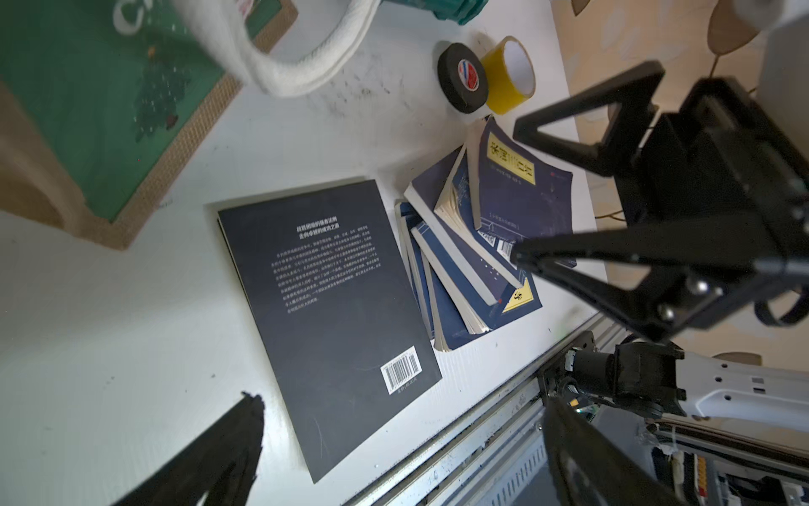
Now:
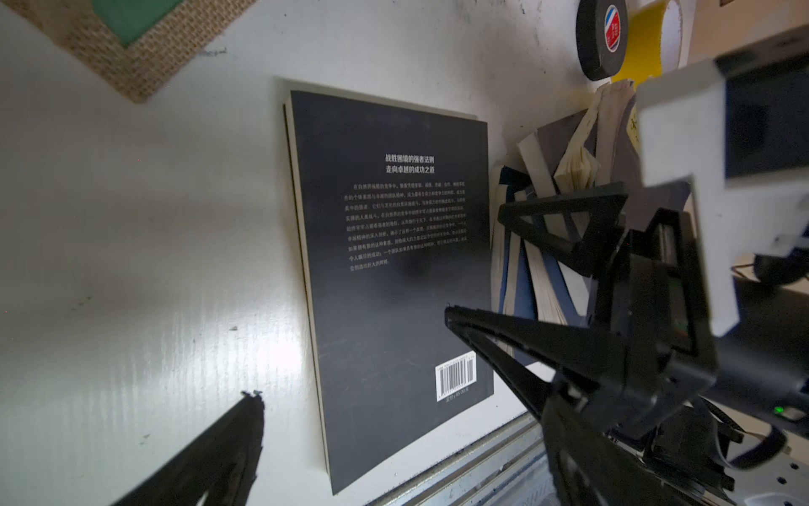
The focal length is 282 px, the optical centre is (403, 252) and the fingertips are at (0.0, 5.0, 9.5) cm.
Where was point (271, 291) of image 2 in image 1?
[235, 343]
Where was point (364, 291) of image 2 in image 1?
[304, 325]
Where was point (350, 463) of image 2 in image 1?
[325, 459]
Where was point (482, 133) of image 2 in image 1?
[372, 187]
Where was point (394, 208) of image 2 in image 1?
[313, 260]
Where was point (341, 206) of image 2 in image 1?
[270, 271]
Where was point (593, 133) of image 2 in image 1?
[462, 165]
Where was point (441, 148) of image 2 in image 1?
[340, 208]
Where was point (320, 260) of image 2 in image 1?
[261, 312]
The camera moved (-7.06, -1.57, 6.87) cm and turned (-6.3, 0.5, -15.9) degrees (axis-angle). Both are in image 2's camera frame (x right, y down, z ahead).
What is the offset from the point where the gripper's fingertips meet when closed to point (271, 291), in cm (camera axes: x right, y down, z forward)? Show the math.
Same point in image 1: (235, 343)
Lens distortion: small
With the camera's turn undone = (235, 343) rotated by (6.3, -0.5, 15.9) degrees = (221, 262)
Shift in x = 221 - 271 = -50 px
Pixels from centre = 221 - 403 = -182 px
Depth = (focal length * move right - pixels from centre * move ahead) / shift = (282 * (-7.06) - (-182) * 6.87) / (-50) = (-1990.92 - (-1250.34)) / (-50) = -740.58 / (-50) = 14.8 cm
Right of the camera = (x - centre x) * depth / focal length = (271 - 403) * 14.8 / 282 = -6.9 cm
Down from the camera = (y - centre y) * depth / focal length = (291 - 252) * 14.8 / 282 = 2.0 cm
From the fingertips = (right, down, depth) - fingertips = (-6.9, 2.0, 14.8) - (0.0, 5.0, 9.5) = (-6.9, -3.0, 5.3) cm
Would closing now pinch that exact spot? no
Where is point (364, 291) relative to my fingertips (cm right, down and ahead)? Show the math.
Same point in image 1: (304, 325)
Lens distortion: small
With the camera's turn undone = (304, 325) rotated by (6.3, -0.5, 15.9) degrees = (291, 264)
Shift in x = 291 - 364 = -73 px
Pixels from centre = 291 - 403 = -112 px
Depth = (focal length * move right - pixels from centre * move ahead) / shift = (282 * (-7.06) - (-112) * 6.87) / (-73) = (-1990.92 - (-769.44)) / (-73) = -1221.48 / (-73) = 16.7 cm
Right of the camera = (x - centre x) * depth / focal length = (364 - 403) * 16.7 / 282 = -2.3 cm
Down from the camera = (y - centre y) * depth / focal length = (291 - 252) * 16.7 / 282 = 2.3 cm
From the fingertips = (right, down, depth) - fingertips = (-2.3, 2.3, 16.7) - (0.0, 5.0, 9.5) = (-2.3, -2.7, 7.2) cm
Would closing now pinch that exact spot? no
